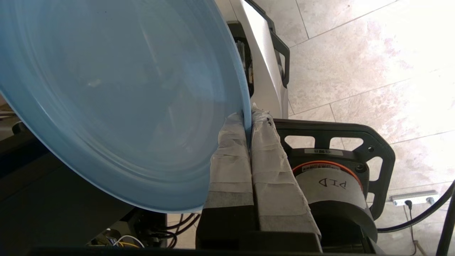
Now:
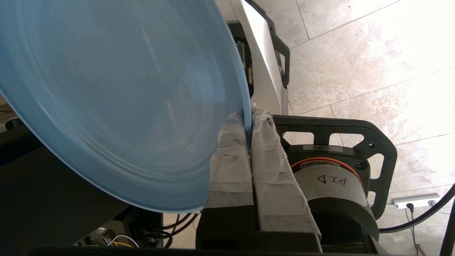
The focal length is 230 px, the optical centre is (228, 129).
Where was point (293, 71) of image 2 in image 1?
[293, 70]
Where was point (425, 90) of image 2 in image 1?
[423, 88]
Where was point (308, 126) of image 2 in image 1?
[309, 130]
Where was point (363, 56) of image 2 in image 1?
[362, 55]
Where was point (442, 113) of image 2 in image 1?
[441, 111]
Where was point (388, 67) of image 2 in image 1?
[387, 66]
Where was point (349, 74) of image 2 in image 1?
[348, 73]
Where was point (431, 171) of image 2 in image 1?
[430, 168]
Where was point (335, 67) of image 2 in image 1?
[334, 66]
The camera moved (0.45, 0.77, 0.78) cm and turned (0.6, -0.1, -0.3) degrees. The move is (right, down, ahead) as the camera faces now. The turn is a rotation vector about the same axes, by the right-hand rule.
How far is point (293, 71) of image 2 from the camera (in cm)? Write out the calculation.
Same point in image 1: (293, 70)
Lens distortion: small
Without the rotation = (293, 70) rotated by (-0.6, 0.1, 0.3) degrees = (294, 73)
Parallax in y = 73 - 71 = 2 px, too small to triangulate
Depth by eye ≈ 107.5 cm
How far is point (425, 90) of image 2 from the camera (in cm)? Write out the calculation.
Same point in image 1: (423, 88)
Lens distortion: small
Without the rotation = (423, 88) rotated by (-0.6, 0.1, 0.3) degrees = (424, 91)
Parallax in x = 424 - 425 = -1 px, too small to triangulate
Depth by eye ≈ 98.9 cm
